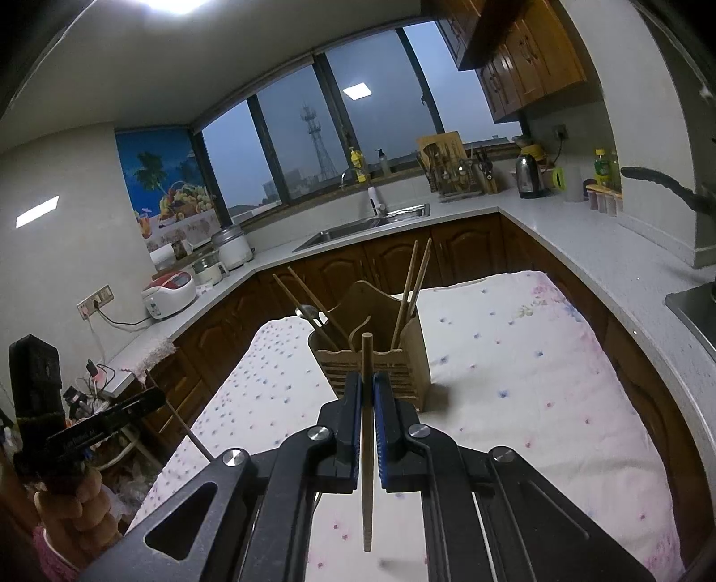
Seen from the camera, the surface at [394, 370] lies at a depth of 0.3 m.
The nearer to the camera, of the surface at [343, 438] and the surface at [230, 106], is the surface at [343, 438].
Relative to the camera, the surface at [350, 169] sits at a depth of 1.8 m.
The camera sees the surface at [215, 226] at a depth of 2.1 m.
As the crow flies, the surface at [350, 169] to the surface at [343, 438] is 2.1 m.
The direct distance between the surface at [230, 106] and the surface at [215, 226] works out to 1.1 m.
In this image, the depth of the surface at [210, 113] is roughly 1.7 m.
